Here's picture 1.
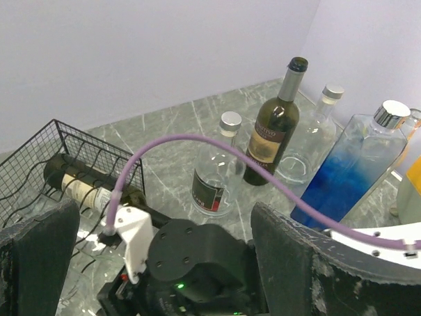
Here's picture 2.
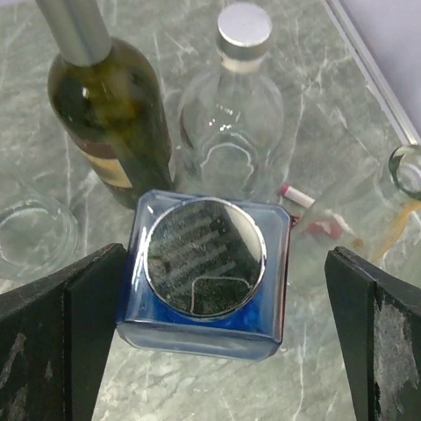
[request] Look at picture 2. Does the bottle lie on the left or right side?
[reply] left
